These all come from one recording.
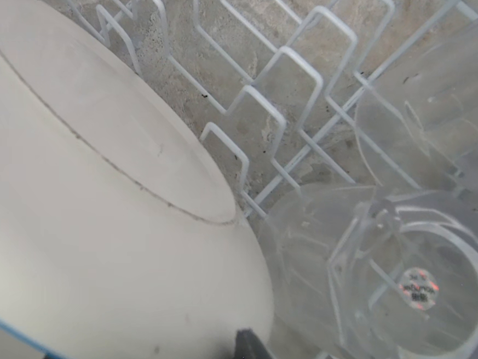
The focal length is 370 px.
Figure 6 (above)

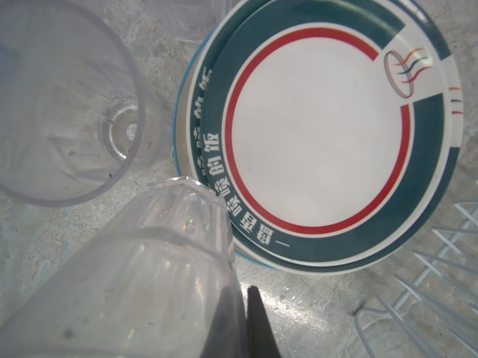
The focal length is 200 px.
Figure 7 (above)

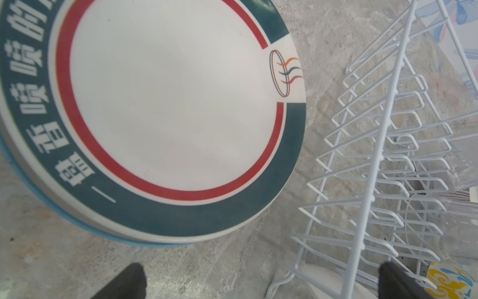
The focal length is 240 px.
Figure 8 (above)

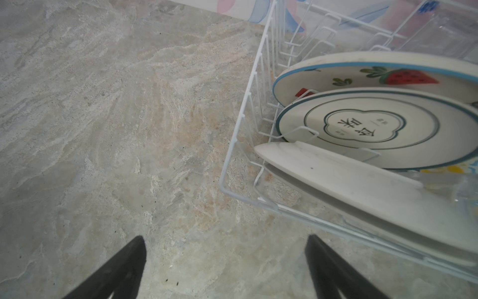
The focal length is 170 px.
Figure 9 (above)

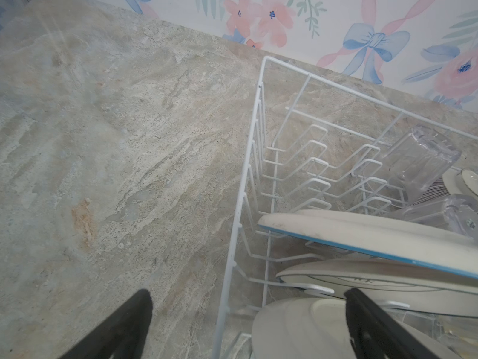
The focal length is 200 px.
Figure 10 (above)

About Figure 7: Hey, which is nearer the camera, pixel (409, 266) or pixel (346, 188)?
Pixel (346, 188).
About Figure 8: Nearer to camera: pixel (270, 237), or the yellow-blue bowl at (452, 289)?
Pixel (270, 237).
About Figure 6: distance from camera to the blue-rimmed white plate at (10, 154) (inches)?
Approximately 2.7 inches.
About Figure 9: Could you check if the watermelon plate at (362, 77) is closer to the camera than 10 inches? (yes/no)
Yes.
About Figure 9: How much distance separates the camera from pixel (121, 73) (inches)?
Approximately 12.0 inches.
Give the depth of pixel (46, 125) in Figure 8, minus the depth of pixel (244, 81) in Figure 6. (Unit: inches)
-5.5 inches.
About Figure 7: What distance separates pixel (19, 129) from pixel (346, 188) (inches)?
Approximately 11.0 inches.
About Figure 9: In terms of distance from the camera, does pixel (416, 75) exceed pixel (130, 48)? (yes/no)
No.
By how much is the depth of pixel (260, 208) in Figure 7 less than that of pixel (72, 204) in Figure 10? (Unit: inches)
3.4 inches.
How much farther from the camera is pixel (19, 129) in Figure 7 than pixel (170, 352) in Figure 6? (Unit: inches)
3.4 inches.
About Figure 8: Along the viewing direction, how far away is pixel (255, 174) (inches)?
Approximately 7.6 inches.
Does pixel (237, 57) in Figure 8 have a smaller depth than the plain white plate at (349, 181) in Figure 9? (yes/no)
No.
